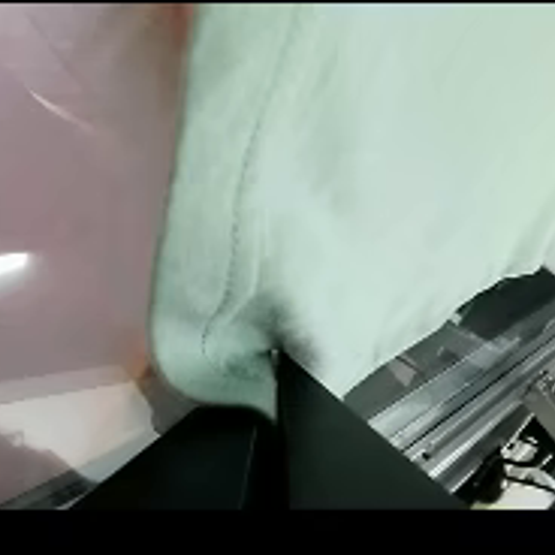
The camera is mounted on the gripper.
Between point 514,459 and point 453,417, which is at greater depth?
point 514,459
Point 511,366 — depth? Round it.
21 inches
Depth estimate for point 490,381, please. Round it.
20 inches
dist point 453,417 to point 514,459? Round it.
9 inches
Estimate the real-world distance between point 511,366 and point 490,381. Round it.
1 inch
